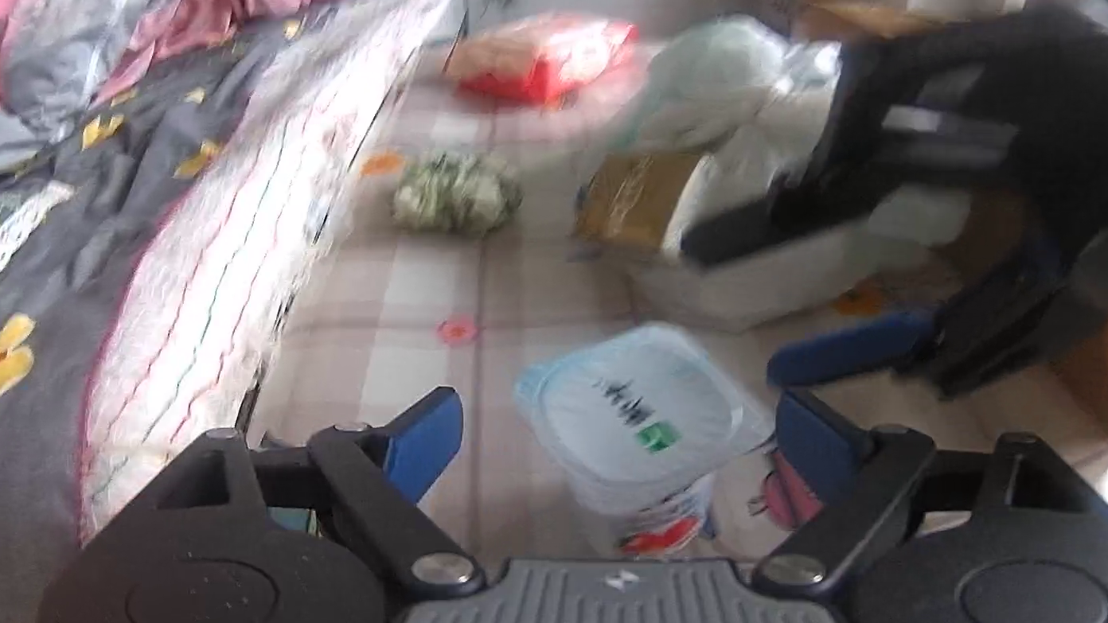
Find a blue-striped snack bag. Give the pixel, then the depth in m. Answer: Not in frame
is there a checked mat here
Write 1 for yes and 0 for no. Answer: 1
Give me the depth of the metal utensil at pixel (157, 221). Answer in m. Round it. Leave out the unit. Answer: Not visible
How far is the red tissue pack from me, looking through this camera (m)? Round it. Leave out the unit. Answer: 0.53
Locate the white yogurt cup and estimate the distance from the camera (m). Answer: (645, 424), 0.17 m
